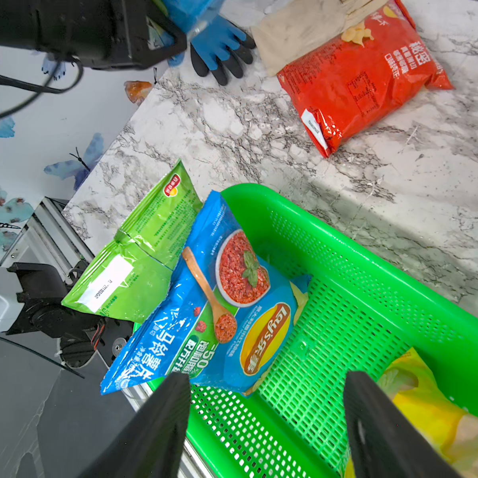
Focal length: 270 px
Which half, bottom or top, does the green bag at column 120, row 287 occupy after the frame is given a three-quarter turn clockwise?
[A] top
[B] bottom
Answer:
[B] bottom
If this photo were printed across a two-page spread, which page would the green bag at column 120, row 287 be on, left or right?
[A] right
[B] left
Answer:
[B] left
